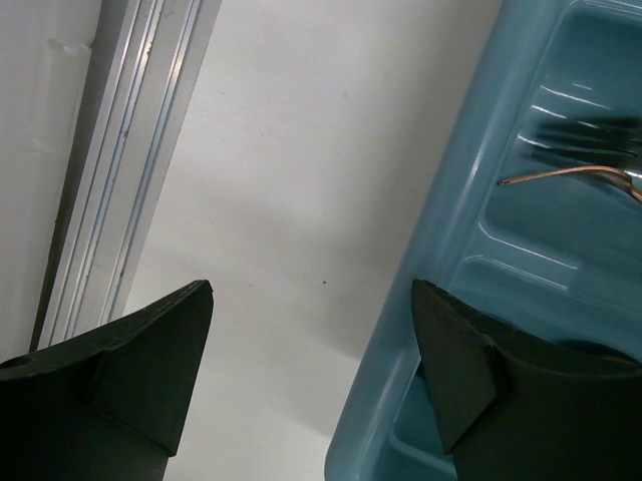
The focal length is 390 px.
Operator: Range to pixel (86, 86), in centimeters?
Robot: About 33.9 centimeters
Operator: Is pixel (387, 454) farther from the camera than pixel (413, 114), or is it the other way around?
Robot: Pixel (413, 114)
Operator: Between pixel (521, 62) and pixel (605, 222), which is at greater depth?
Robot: Pixel (605, 222)
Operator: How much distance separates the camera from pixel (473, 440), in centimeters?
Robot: About 8.8 centimeters
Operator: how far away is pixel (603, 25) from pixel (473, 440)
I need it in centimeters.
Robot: About 19.0 centimeters
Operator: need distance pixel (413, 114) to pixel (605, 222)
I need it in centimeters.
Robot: About 12.3 centimeters
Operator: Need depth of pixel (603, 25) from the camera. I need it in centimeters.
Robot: About 17.4 centimeters
